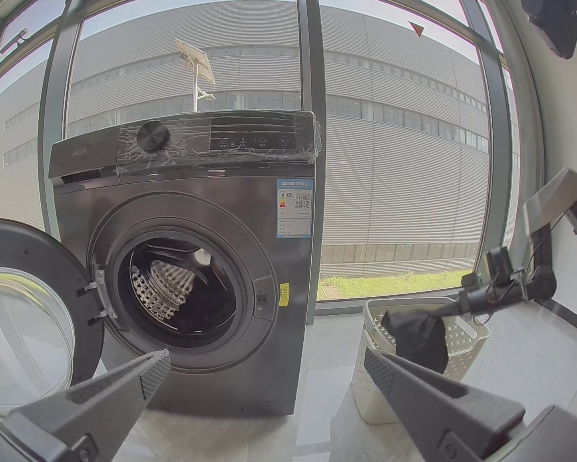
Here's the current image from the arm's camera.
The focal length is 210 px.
How far off is pixel (440, 237) from whoever took this picture?
Answer:
Approx. 1207 mm.
Length of the straight line joining pixel (273, 363) and pixel (389, 215)?
Answer:
Approx. 968 mm.
What distance is pixel (223, 435) from the camera at?
Answer:
Approx. 433 mm.
please estimate depth for pixel (389, 215)
Answer:
Approx. 1100 mm.
Roughly how far is pixel (114, 343) from pixel (437, 192) in the actual scene?
Answer:
Approx. 1651 mm.
